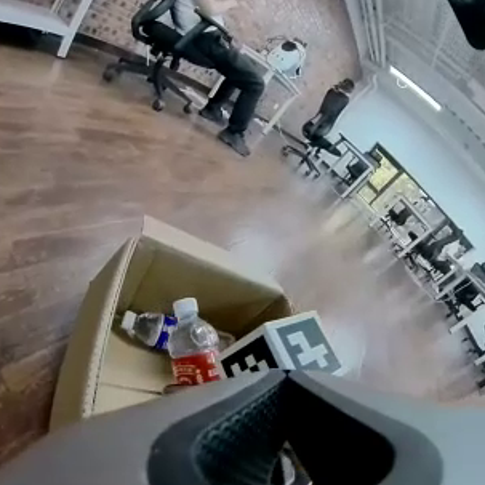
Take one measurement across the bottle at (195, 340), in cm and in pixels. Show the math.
True size ≈ 5.8 cm
Edges: (168, 342), (218, 340)
Apparent size = √((218 − 168)² + (342 − 340)²) = 50 px
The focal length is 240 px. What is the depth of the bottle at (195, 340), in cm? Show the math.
Depth = focal length × true size / apparent size = 240 × 5.8 / 50 = 27.8 cm
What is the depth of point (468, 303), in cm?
351.2
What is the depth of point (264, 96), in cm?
355.8
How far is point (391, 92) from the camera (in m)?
4.116
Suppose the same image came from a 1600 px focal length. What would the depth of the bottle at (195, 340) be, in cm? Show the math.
Depth = focal length × true size / apparent size = 1600 × 5.8 / 50 = 185.6 cm
